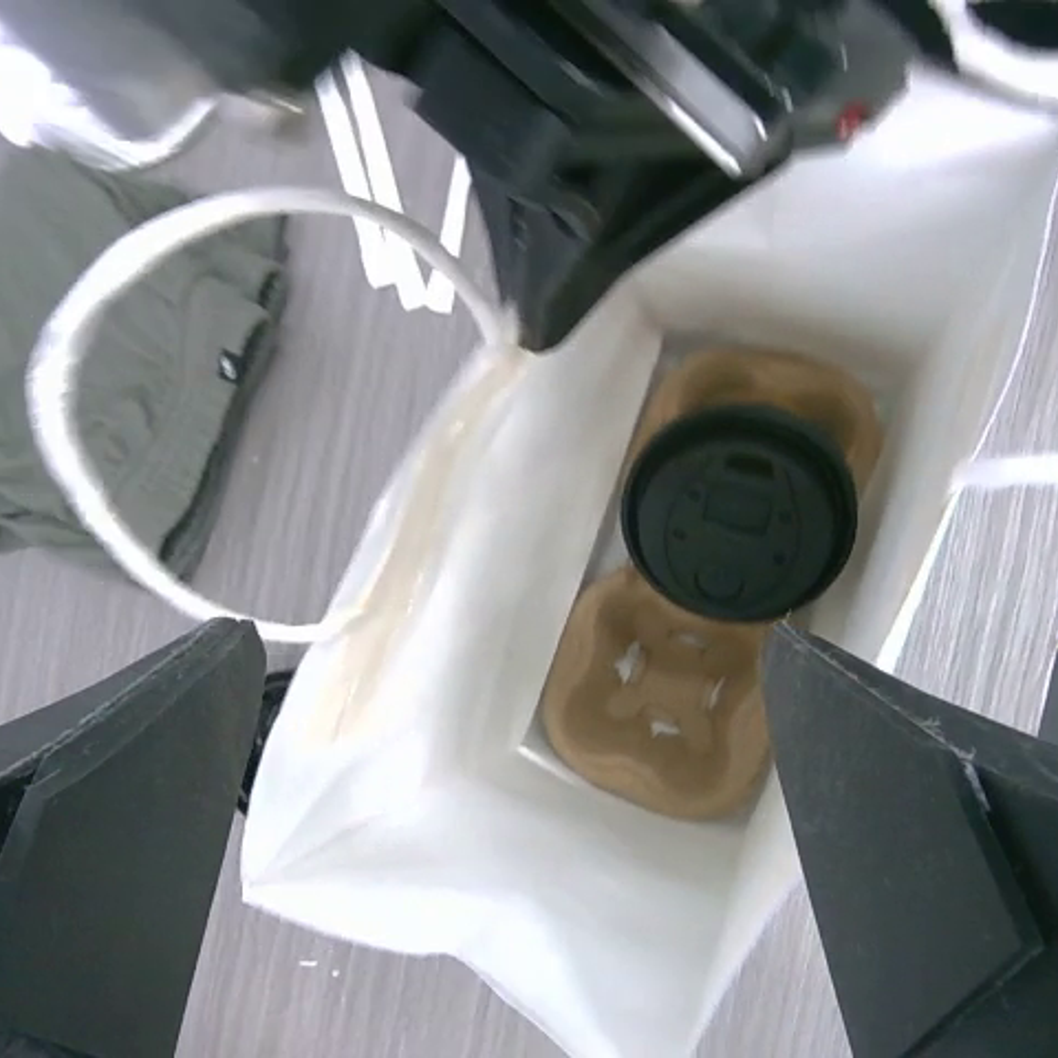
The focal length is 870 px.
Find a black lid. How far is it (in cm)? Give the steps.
Position in the image: (739, 505)
Edges: (622, 512), (856, 512)
Size in pixels = 856 - 622 = 234 px
Real size ≈ 9.7 cm
Depth = focal length · real size / size in pixels = 870 · 9.7 / 234 = 36.1 cm
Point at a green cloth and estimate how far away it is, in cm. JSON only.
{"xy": [181, 351], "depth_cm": 49.0}
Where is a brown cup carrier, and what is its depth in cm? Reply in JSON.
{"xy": [651, 699], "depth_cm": 43.4}
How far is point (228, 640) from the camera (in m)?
0.13
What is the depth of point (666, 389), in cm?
42.6
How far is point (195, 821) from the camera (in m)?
0.12
